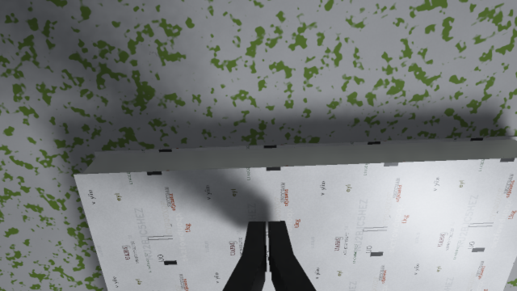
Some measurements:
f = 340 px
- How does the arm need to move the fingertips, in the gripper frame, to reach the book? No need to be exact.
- 1 in to the right, 0 in up and 0 in forward to get there.
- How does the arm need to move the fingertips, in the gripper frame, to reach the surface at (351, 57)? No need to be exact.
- 1 in to the right, 3 in up and 1 in forward to get there.
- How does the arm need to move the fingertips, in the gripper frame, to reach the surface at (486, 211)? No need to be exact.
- 4 in to the right, 0 in up and 0 in forward to get there.
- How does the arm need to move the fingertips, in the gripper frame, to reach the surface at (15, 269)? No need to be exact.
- 6 in to the left, 2 in down and 1 in forward to get there.
